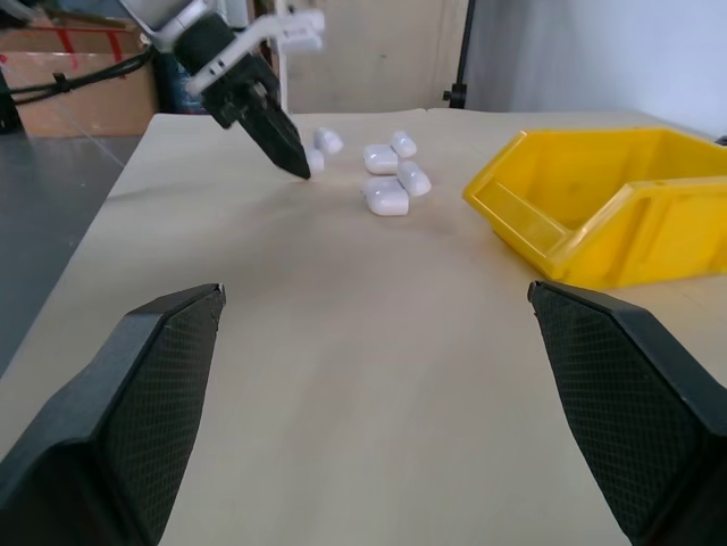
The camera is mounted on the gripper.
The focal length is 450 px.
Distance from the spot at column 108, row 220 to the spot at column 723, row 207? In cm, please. 44.4 cm or so.
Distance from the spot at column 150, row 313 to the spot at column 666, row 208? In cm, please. 30.1 cm or so.
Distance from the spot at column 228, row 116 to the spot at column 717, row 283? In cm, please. 39.6 cm or so.
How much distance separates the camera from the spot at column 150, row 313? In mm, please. Depth: 75 mm.
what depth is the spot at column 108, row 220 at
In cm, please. Close to 36.2 cm.
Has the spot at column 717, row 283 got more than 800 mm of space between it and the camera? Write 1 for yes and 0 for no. 0
